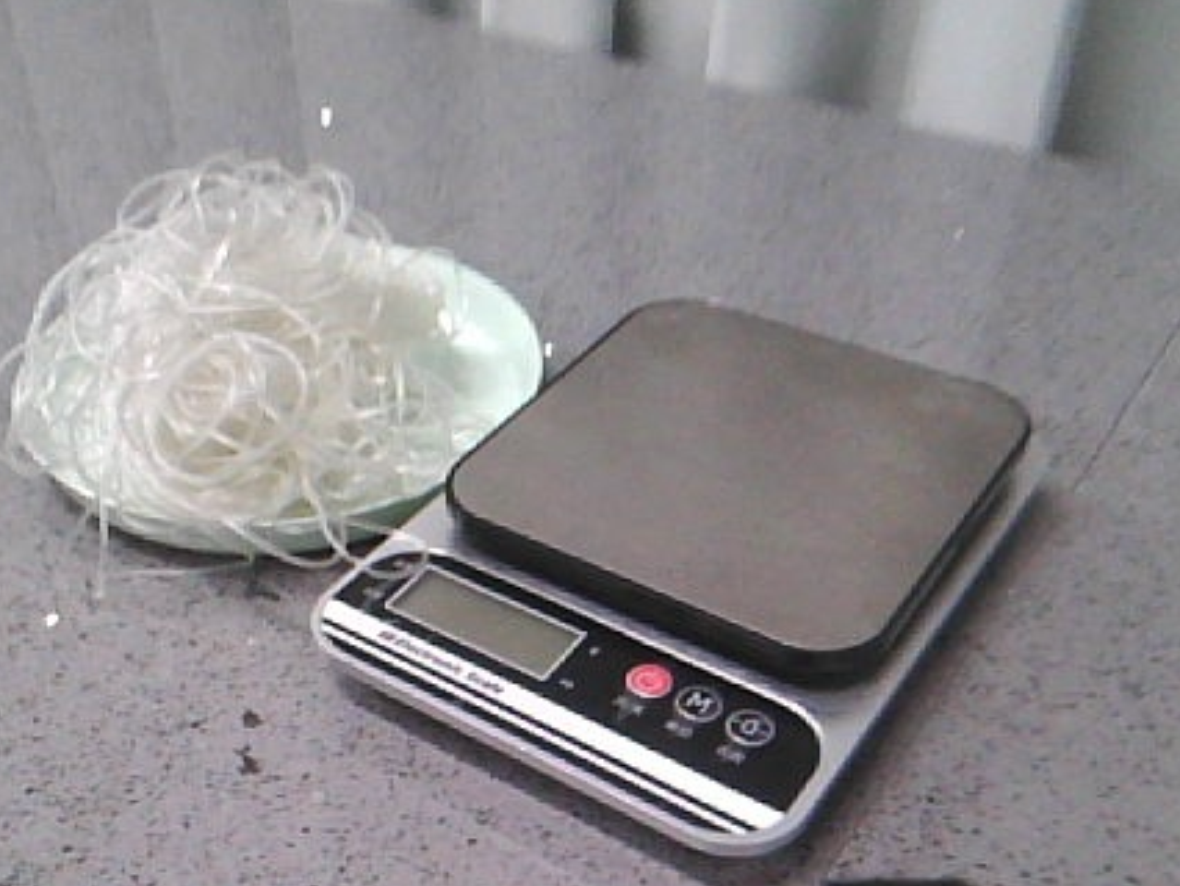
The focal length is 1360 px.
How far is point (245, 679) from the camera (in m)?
0.40
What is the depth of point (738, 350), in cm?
46.4
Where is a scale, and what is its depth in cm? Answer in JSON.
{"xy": [680, 582], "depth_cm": 37.7}
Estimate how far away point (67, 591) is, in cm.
43.6
